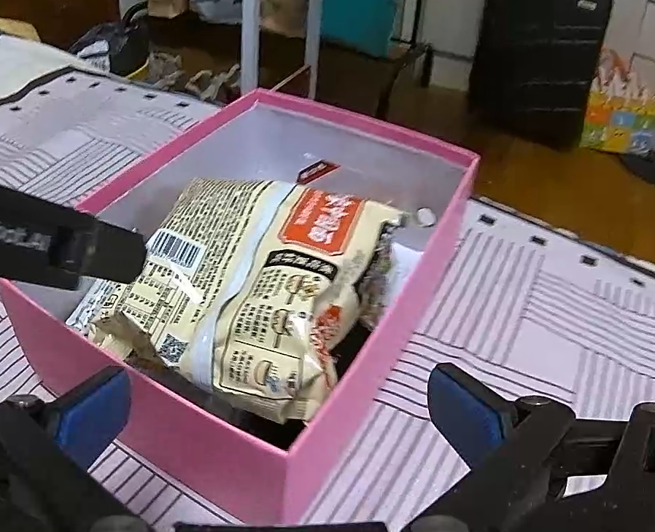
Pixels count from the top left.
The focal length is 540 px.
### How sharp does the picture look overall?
Somewhat soft and grainy

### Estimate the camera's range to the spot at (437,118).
1.587 m

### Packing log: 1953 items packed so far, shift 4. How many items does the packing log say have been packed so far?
The log says 1953 items have been packed so far.

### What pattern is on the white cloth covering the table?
Black lines in different directions

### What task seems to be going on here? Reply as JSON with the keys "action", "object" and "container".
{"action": "placing in or taking out", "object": "food packet", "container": "pink box"}

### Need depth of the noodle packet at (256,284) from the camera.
0.280 m

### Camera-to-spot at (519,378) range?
0.380 m

